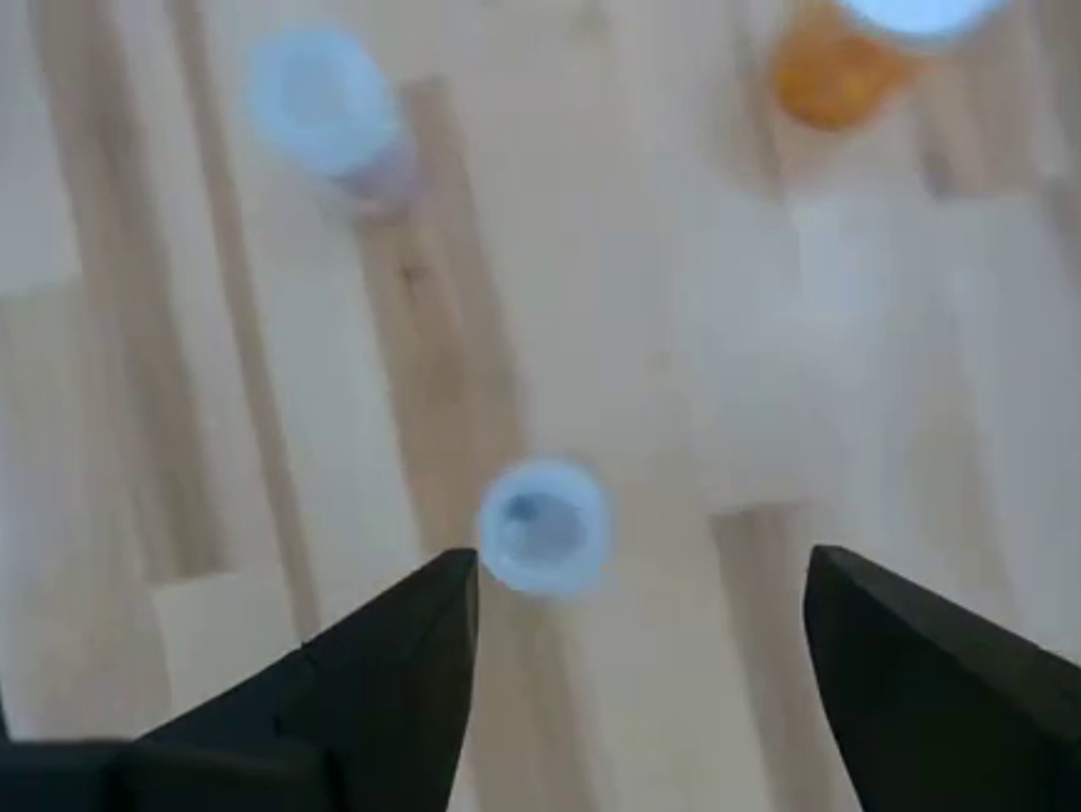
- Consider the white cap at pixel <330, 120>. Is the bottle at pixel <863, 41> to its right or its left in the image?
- Right.
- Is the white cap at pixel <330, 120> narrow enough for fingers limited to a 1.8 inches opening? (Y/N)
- Y.
